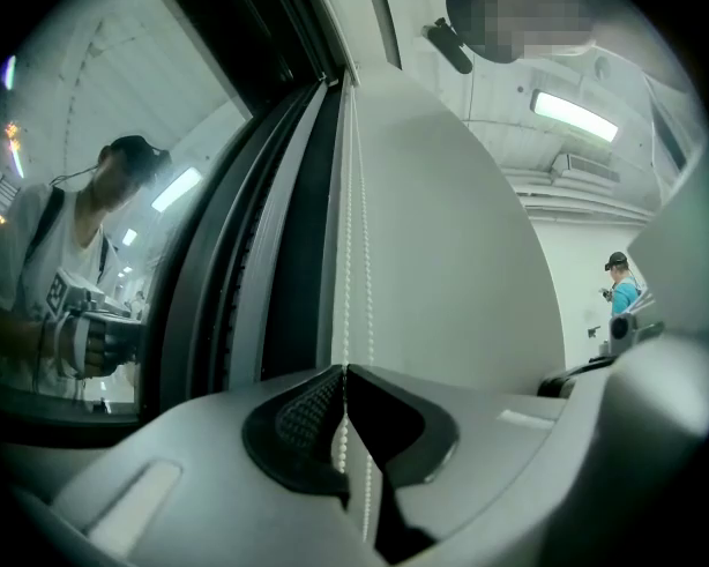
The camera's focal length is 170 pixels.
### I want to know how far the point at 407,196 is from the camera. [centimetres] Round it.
19 centimetres.

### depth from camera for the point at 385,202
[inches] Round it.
8 inches.

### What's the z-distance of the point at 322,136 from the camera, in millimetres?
223 millimetres.

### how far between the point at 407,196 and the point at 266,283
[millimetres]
181 millimetres.

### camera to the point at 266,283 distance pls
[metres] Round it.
0.13 metres.

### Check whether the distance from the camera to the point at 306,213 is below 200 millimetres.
Yes.

